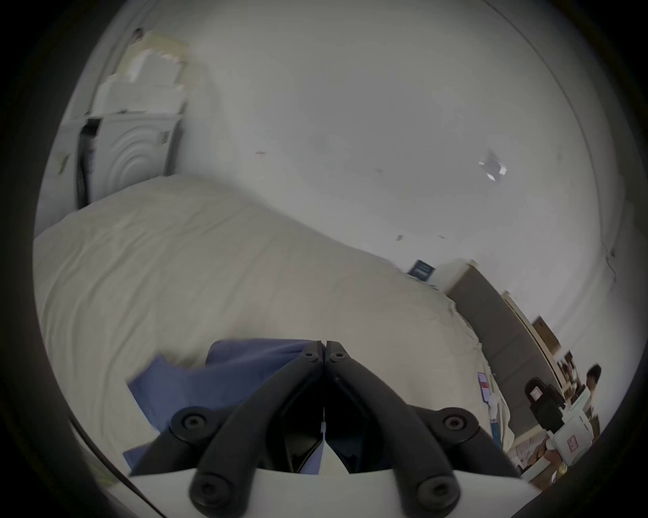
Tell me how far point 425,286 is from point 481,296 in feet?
1.265

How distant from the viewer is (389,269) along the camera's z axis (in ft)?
3.603

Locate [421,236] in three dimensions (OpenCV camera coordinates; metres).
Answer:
(0.622, -0.147, 1.130)

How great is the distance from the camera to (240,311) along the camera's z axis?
0.432 metres

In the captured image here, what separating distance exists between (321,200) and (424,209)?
62.7 cm

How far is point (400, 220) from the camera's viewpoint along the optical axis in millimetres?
1089

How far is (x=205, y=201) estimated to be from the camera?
757 millimetres

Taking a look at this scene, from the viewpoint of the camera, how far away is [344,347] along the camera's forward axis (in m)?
0.493

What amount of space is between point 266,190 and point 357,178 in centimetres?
52.8

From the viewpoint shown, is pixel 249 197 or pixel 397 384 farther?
pixel 249 197

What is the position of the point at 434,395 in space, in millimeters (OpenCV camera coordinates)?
(359, 444, 455)

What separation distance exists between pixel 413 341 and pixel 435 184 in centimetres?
88.5

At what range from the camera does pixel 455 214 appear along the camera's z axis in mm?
1032

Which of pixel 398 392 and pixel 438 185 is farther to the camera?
pixel 438 185

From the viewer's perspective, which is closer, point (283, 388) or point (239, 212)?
point (283, 388)

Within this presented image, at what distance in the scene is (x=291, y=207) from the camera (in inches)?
42.97

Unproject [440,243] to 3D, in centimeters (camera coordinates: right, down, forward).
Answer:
(78.4, -10.8, 114.0)

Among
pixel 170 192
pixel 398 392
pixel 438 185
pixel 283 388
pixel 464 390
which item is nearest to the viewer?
pixel 283 388

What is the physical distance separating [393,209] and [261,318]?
3.096 ft

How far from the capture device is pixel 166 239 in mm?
466

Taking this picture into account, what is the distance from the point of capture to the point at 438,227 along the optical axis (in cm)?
108.6

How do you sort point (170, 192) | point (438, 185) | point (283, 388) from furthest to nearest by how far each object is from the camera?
1. point (438, 185)
2. point (170, 192)
3. point (283, 388)

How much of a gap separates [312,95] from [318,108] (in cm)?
8.9
